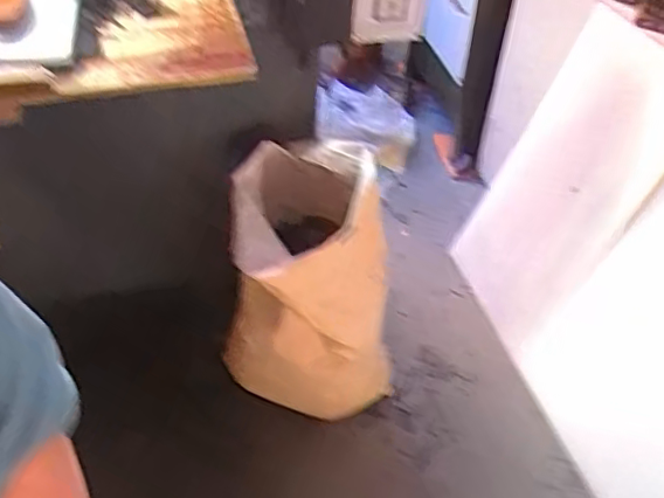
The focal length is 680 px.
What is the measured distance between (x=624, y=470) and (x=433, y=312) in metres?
0.788

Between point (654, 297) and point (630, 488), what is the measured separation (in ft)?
1.876

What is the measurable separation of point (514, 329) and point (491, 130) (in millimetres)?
728

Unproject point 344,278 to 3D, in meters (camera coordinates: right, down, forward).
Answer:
(0.024, 0.057, 1.299)

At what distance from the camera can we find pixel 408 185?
240.0 cm

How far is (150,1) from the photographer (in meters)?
1.159

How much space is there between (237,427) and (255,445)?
0.192 feet

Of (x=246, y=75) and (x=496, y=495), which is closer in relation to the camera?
(x=246, y=75)

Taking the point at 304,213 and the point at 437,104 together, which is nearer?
the point at 304,213

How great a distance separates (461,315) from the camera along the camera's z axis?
6.041ft

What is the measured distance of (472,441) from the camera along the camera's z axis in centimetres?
155.8

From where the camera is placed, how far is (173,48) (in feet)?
3.417

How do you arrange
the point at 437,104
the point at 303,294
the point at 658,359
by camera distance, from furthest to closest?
1. the point at 437,104
2. the point at 658,359
3. the point at 303,294

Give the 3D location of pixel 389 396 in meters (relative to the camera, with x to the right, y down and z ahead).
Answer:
(0.140, 0.357, 1.635)

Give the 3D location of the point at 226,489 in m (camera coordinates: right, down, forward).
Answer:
(-0.233, 0.529, 1.490)

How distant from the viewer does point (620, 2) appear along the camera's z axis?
1667 millimetres

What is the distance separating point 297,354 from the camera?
4.481ft

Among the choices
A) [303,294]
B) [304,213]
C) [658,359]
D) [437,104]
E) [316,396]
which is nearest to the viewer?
[303,294]

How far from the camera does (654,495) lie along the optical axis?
6.425 feet

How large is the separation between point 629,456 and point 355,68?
1.694 meters

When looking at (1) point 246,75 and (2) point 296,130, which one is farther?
(2) point 296,130

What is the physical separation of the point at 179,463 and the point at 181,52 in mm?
902

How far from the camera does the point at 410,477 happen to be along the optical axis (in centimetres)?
150.9
